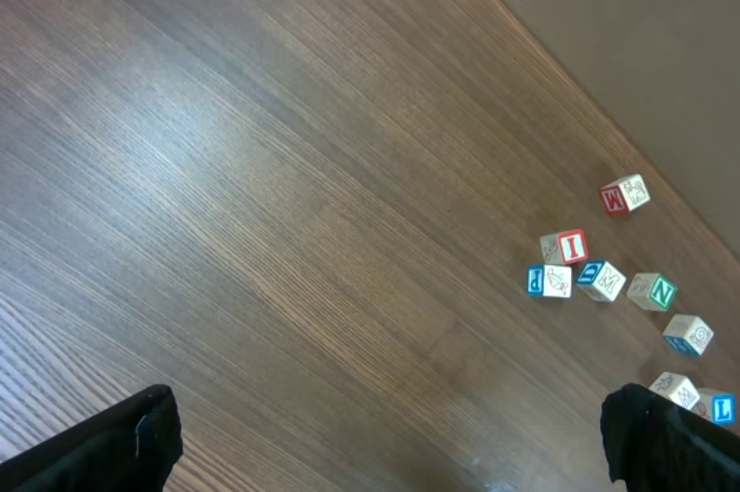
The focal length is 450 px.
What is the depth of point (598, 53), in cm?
45.4
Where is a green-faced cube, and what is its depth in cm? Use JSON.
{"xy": [652, 292], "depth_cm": 46.0}
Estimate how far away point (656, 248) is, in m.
0.504
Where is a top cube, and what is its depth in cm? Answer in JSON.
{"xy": [624, 194], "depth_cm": 45.9}
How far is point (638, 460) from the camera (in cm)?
8.7
